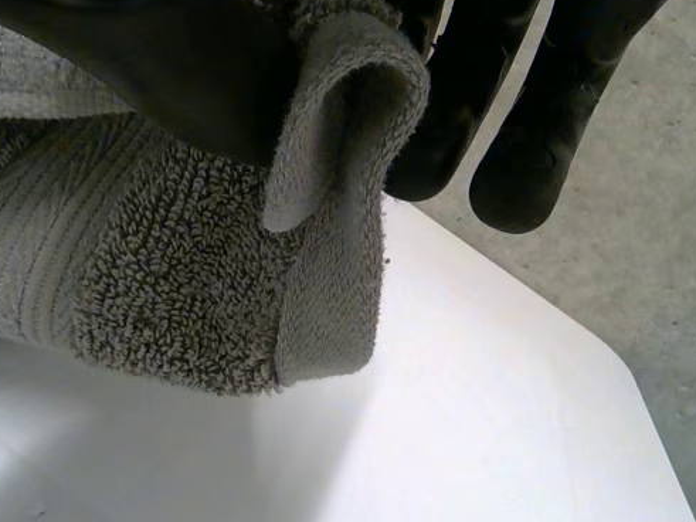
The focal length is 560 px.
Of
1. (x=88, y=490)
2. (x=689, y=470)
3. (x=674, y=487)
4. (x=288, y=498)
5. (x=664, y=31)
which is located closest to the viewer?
(x=88, y=490)

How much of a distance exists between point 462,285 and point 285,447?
0.330 m

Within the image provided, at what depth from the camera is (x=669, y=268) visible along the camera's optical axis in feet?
2.063

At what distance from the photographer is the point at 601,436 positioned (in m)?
0.443

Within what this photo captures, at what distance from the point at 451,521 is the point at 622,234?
47.4 cm

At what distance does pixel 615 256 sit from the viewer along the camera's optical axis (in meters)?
0.639

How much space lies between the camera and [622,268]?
642mm

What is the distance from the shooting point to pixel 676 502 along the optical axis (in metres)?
0.435

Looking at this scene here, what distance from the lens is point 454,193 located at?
66.2 centimetres

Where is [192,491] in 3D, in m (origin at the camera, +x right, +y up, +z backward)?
(-0.055, -0.081, -0.199)

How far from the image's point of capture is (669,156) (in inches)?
23.30

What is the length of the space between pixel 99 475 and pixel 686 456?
734 mm

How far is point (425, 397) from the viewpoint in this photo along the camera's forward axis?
1.098ft

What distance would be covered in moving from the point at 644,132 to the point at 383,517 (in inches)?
20.50

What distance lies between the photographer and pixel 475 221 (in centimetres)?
66.8

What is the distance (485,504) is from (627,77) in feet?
1.578

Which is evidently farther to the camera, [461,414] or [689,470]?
[689,470]

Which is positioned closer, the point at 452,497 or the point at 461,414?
the point at 452,497

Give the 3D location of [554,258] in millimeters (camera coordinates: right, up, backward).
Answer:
(242, 3, -658)

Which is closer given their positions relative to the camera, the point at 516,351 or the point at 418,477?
the point at 418,477

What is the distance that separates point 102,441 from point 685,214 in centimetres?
62.1

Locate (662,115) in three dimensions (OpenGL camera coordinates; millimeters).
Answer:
(330, 153, -581)

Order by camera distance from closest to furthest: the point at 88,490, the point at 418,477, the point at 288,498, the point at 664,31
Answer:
the point at 88,490 → the point at 288,498 → the point at 418,477 → the point at 664,31
